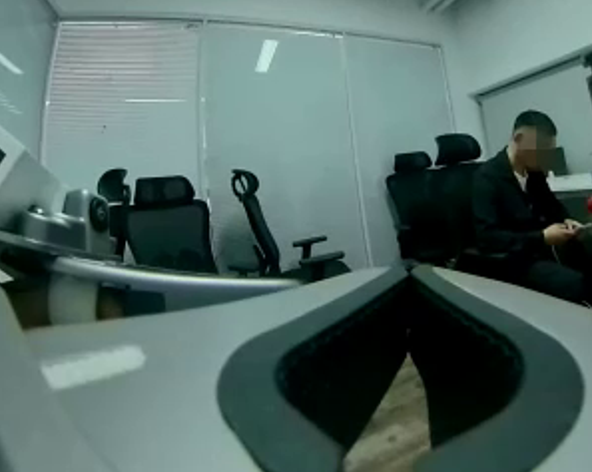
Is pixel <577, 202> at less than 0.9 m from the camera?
No

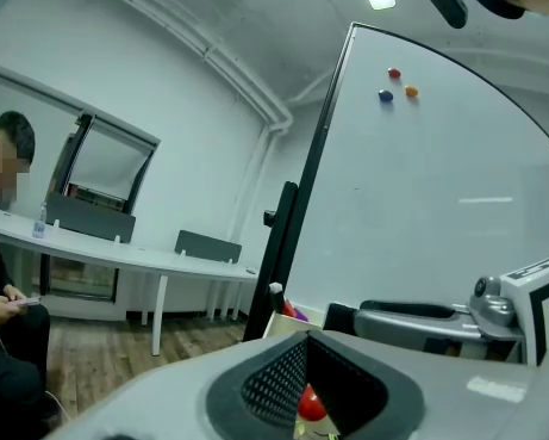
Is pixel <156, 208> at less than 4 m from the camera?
Yes

